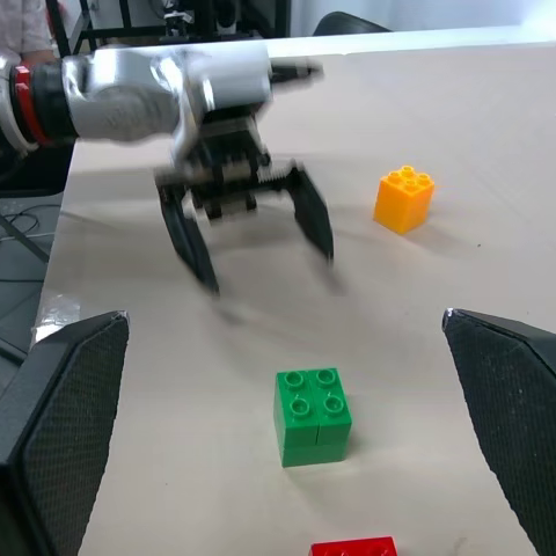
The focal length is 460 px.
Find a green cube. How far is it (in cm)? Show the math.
Pixel: (314, 416)
Edges: (308, 369), (317, 464)
Apparent span = √((317 − 308)² + (464 − 369)²) = 95 px
Physical span ≈ 4.8 cm
Distance from the camera = focal length × physical span ÷ apparent span = 460 × 4.8 ÷ 95 = 23.2 cm
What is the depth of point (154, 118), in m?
0.31
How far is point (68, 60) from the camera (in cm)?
31.2
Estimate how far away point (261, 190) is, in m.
0.31
